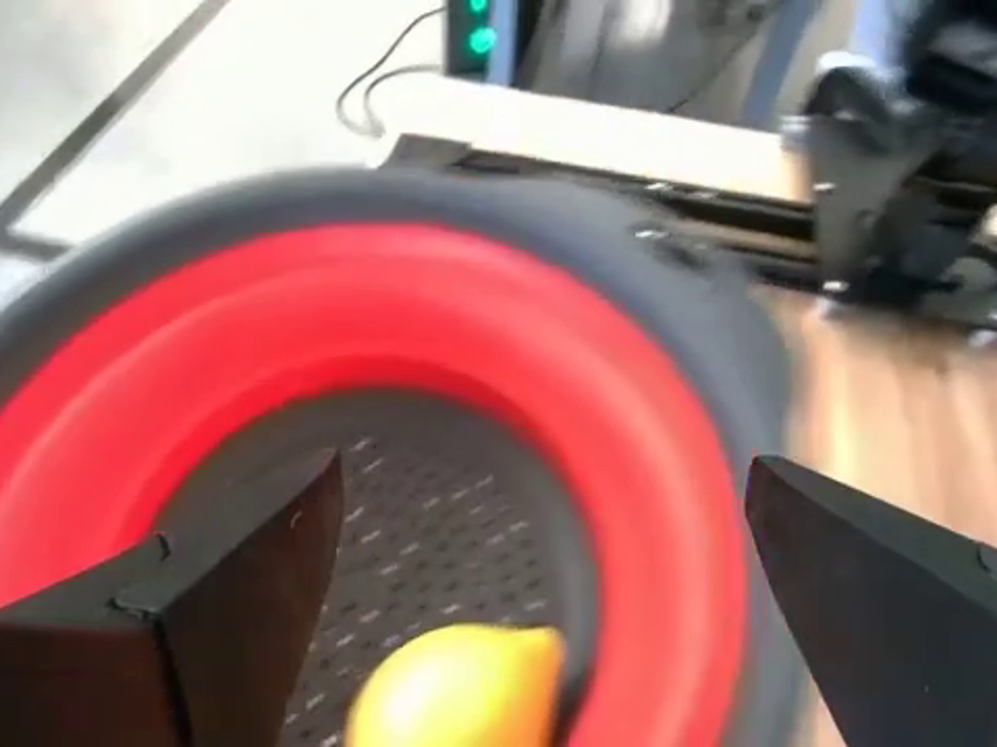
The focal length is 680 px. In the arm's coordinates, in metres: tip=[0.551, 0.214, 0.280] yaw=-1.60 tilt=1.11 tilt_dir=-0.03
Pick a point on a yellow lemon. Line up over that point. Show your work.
Yellow lemon: at (460, 692)
Where the gripper would land: (535, 657)
Gap right in the image ≈ -0.017 m
Gap up in the image ≈ -0.009 m
Image right, in the arm's axes = (cos(yaw), sin(yaw)) = (cos(-1.60), sin(-1.60)) = (-0.029, -1.000)
Image up, in the arm's axes = (-sin(yaw), cos(yaw)) = (1.000, -0.029)
Move = gap right × image right + gap up × image up = -0.017 × (-0.029, -1.000) + (-0.009) × (1.000, -0.029) = (-0.009, 0.017) m
New position = tip + move = (0.551, 0.214) + (-0.009, 0.017) = (0.542, 0.231) m
Distance to move = √((-0.009)² + 0.017²) = 0.019 m
Lined up before the move (within 0.02 m)? 0.019 < 0.02, so yes
